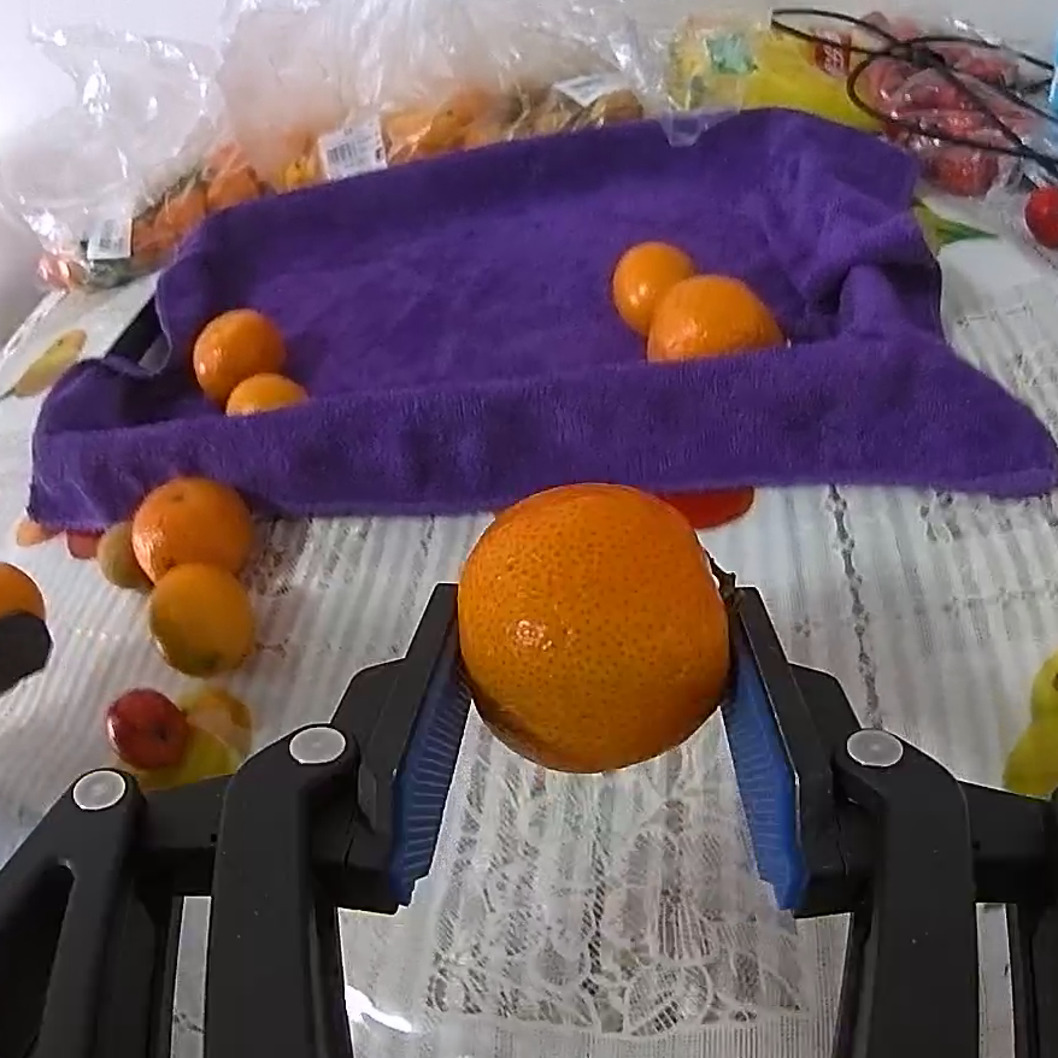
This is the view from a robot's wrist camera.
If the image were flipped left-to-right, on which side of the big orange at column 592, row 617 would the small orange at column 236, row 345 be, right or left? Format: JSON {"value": "right"}
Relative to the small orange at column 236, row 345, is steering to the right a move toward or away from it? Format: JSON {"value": "away from"}
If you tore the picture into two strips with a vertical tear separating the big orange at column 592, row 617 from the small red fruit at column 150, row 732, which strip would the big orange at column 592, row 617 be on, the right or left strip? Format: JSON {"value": "right"}
